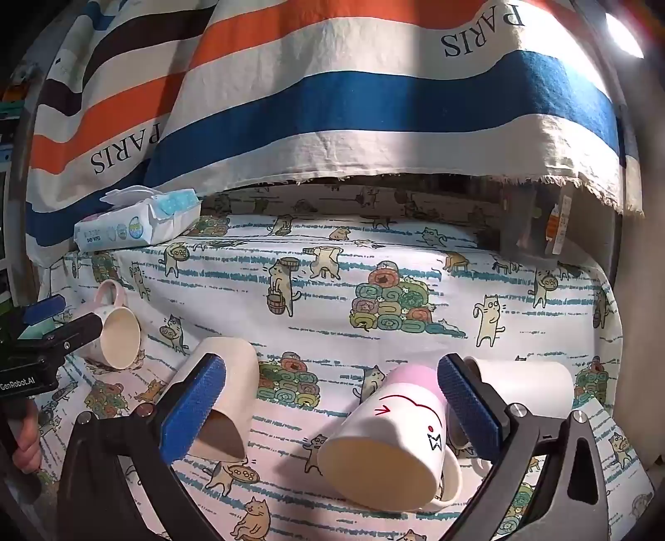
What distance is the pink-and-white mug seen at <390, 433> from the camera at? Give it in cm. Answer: I'd say 11.7 cm.
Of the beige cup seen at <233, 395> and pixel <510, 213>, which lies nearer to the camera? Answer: The closer one is the beige cup seen at <233, 395>.
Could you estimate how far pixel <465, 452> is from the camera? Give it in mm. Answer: Roughly 165 mm from the viewpoint.
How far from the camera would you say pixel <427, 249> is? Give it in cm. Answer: Close to 23.7 cm.
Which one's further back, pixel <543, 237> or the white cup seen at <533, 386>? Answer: I'd go with pixel <543, 237>.
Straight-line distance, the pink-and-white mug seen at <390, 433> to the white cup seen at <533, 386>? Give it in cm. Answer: I'd say 13.7 cm.
